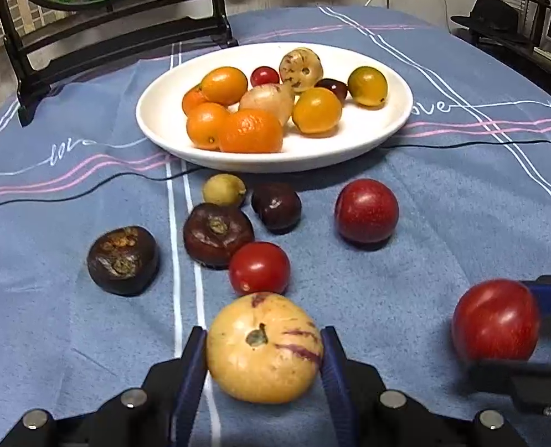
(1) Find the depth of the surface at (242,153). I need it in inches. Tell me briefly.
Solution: The surface at (242,153) sits about 8.9 inches away.
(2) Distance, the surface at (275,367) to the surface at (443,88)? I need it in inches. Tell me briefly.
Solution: Looks like 14.9 inches.
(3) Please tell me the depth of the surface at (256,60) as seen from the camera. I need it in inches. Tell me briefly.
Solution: Around 15.0 inches.
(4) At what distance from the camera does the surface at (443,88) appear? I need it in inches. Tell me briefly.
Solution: The surface at (443,88) sits about 13.7 inches away.
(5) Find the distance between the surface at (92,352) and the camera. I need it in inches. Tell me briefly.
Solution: The surface at (92,352) sits about 6.1 inches away.
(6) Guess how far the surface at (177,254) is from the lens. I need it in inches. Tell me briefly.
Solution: The camera is 8.1 inches from the surface at (177,254).
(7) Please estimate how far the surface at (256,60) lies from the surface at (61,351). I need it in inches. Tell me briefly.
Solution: Best guess: 14.4 inches.
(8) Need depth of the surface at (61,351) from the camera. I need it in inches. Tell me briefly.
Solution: About 6.1 inches.
